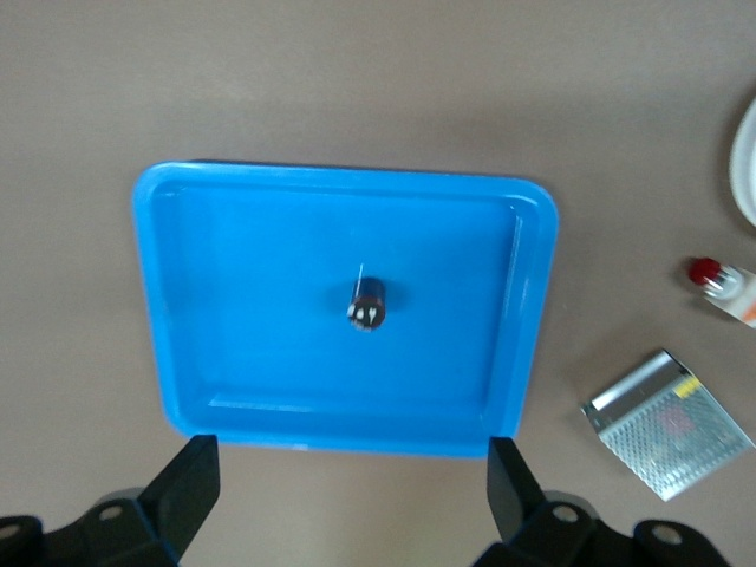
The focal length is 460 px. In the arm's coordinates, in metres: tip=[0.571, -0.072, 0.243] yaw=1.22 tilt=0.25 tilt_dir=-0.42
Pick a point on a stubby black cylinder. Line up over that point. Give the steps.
Stubby black cylinder: at (369, 305)
Spot straight below the gripper: (374, 263)
Offset right in the image ≈ -0.003 m
Offset up in the image ≈ -0.020 m
Image right, in the arm's axes = (cos(yaw), sin(yaw)) = (cos(1.22), sin(1.22)) = (0.344, 0.939)
Image up, in the arm's axes = (-sin(yaw), cos(yaw)) = (-0.939, 0.344)
Move = offset right * image right + offset up * image up = -0.003 * (0.344, 0.939) + (-0.020) * (-0.939, 0.344) = (0.018, -0.010) m
Target = tip + move = (0.571, -0.072) + (0.018, -0.010) = (0.589, -0.082) m
Distance to move = sqrt(0.018^2 + (-0.010)^2) = 0.021 m
Lined up before the move (within 0.02 m)? 0.021 >= 0.02, so no
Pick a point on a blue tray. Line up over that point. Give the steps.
Blue tray: at (530, 307)
Spot straight below the gripper: (374, 263)
Offset right in the image ≈ 0.132 m
Offset up in the image ≈ -0.033 m
Image right, in the arm's axes = (cos(yaw), sin(yaw)) = (cos(1.22), sin(1.22)) = (0.344, 0.939)
Image up, in the arm's axes = (-sin(yaw), cos(yaw)) = (-0.939, 0.344)
Move = offset right * image right + offset up * image up = 0.132 * (0.344, 0.939) + (-0.033) * (-0.939, 0.344) = (0.076, 0.113) m
Target = tip + move = (0.571, -0.072) + (0.076, 0.113) = (0.647, 0.041) m
Distance to move = sqrt(0.076^2 + 0.113^2) = 0.136 m
Lined up before the move (within 0.02 m)? 0.136 >= 0.02, so no
